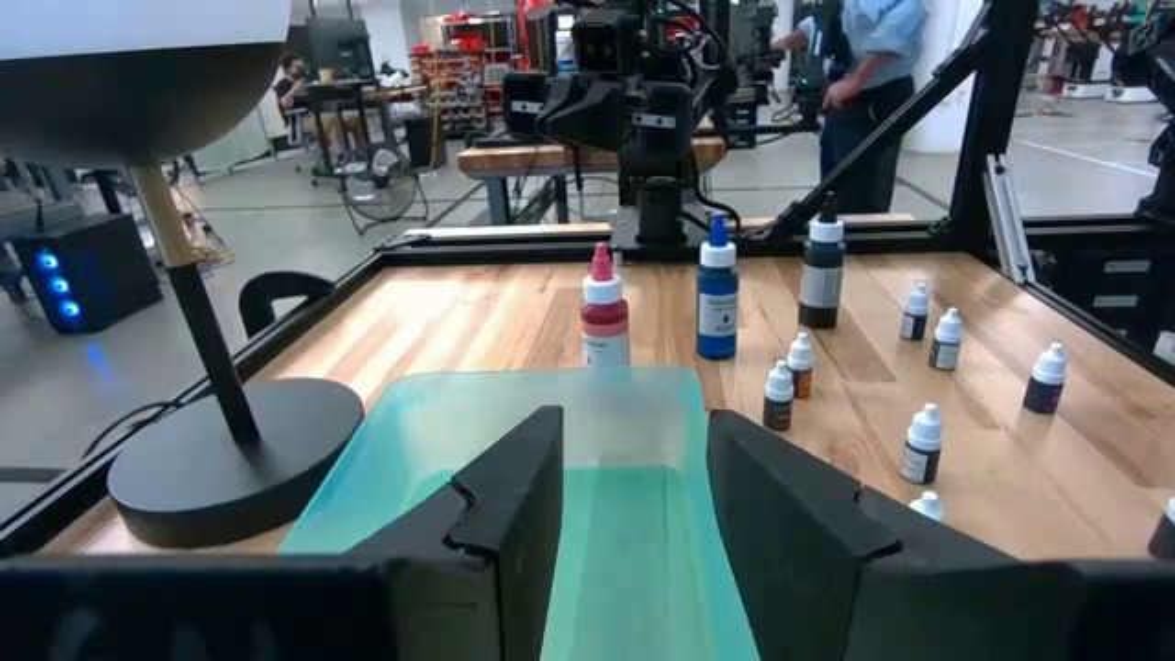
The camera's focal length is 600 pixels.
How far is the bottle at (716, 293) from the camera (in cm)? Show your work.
Actual size ≈ 11.9 cm
Edges: (716, 215), (716, 358)
Size in pixels = 358 - 215 = 143 px
Depth = focal length * actual size / size in pixels = 600 * 11.9 / 143 = 49.9 cm
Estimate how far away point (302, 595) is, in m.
0.035
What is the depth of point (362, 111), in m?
4.498
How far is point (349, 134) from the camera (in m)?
4.694
